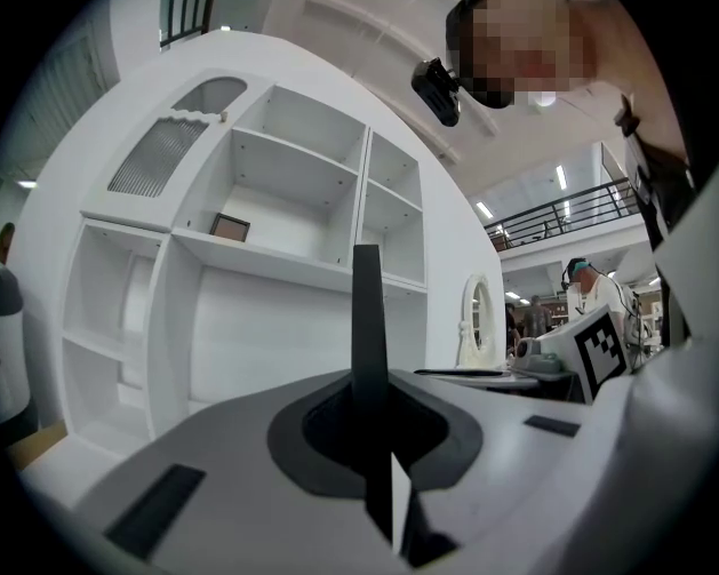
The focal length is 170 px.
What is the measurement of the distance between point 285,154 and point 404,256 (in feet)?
1.749

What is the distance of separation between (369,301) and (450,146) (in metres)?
5.734

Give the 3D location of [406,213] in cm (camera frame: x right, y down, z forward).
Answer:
(18.1, -29.1, 62.9)

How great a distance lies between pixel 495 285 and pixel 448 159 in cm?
443.5

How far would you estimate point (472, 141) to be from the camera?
3202mm

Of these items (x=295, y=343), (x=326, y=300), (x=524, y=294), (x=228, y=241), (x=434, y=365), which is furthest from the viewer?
(x=524, y=294)

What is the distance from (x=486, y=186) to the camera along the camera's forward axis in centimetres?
341.6

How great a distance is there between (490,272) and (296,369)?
6.434 ft

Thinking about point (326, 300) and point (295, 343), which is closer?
point (295, 343)

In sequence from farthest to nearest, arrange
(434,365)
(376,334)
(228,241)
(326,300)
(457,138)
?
(457,138), (434,365), (326,300), (228,241), (376,334)

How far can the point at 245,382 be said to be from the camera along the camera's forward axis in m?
0.455

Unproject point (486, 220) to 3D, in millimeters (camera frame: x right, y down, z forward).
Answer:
(3813, -2049, 4302)

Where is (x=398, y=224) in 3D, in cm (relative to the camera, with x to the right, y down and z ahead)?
(16.7, -27.3, 71.3)

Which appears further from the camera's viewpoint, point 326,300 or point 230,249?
point 326,300

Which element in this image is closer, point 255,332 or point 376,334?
point 376,334

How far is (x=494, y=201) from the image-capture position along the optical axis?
12.438 feet

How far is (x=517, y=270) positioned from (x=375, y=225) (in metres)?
3.925

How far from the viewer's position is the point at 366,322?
3.64 inches

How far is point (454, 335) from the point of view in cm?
101.9

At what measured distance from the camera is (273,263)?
37.4cm

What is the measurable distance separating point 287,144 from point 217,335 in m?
0.588

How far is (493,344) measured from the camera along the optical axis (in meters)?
1.231

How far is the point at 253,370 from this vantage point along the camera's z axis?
0.475m
